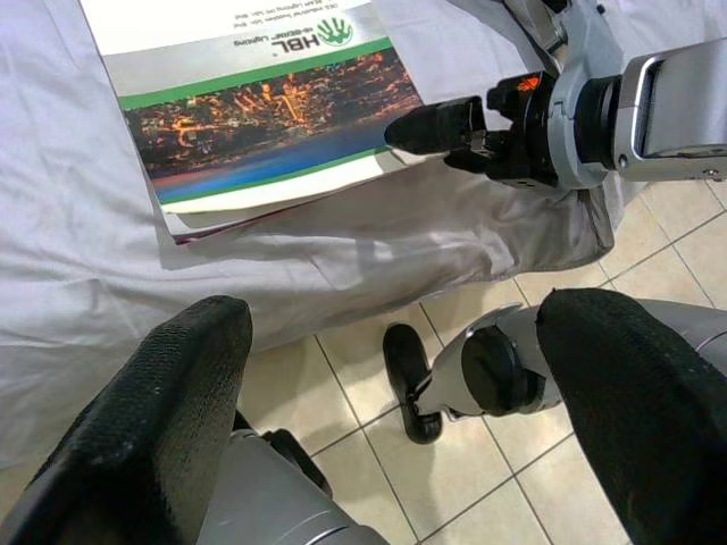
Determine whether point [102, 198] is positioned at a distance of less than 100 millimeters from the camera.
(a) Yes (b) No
b
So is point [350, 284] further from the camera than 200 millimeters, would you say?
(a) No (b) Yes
b
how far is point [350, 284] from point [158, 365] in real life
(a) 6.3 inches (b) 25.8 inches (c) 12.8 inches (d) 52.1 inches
c
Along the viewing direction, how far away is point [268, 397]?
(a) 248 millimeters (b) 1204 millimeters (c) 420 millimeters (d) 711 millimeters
d
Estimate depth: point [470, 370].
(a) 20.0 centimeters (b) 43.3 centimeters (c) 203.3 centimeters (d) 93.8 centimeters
b
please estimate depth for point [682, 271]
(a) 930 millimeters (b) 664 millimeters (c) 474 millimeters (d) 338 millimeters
a
